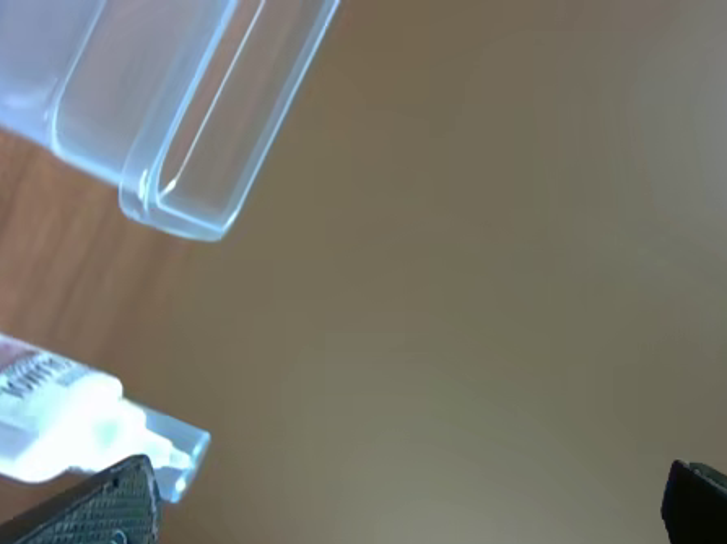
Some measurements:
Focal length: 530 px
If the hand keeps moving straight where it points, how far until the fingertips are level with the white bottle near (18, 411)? ~8 centimetres
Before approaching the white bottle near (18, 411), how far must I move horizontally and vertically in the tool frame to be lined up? left: 14 centimetres; down: 4 centimetres
